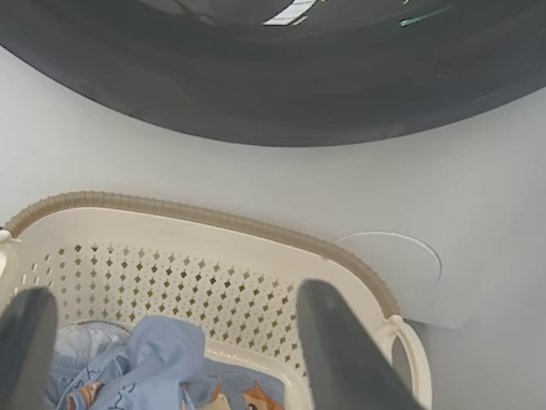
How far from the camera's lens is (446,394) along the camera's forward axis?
54.9cm

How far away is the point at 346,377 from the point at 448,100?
28.1cm

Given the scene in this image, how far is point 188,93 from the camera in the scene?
0.357m

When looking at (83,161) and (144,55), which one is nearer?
(144,55)

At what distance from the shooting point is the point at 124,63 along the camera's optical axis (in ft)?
1.132

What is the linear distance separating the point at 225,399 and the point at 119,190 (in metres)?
0.176

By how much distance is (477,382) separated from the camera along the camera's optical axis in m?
0.566

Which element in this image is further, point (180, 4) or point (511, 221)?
point (511, 221)

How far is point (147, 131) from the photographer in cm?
42.0

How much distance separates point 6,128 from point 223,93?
178mm

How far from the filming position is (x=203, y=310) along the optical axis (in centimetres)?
50.0

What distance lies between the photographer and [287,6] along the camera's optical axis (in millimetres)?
334

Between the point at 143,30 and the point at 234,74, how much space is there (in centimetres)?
5.6

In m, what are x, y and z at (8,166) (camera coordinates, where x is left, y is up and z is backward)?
(0.205, 0.028, -0.457)

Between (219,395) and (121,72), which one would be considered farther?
(219,395)

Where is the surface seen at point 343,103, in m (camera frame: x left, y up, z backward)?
(-0.038, 0.056, -0.353)

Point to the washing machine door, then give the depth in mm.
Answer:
(270, 71), 345 mm

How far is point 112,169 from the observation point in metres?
0.450
